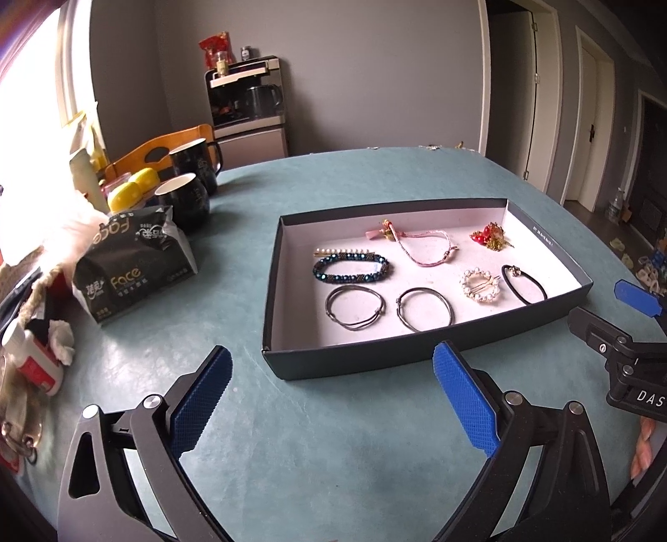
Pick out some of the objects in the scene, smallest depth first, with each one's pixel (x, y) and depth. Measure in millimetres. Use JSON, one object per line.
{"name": "black shallow box", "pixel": [299, 342], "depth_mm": 193}
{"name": "pearl hair clip", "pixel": [474, 292], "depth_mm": 212}
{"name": "black tissue package", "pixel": [139, 253], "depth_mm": 216}
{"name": "blue beaded bracelet", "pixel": [379, 275], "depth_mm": 237}
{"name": "red beaded jewelry", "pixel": [492, 237], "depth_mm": 258}
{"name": "yellow lemon", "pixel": [127, 195], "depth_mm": 283}
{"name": "pink string bracelet", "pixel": [388, 231], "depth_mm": 284}
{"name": "black mug", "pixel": [188, 198], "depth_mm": 316}
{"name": "yellow lemon", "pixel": [147, 179], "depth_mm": 327}
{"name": "black mug", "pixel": [193, 156], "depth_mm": 399}

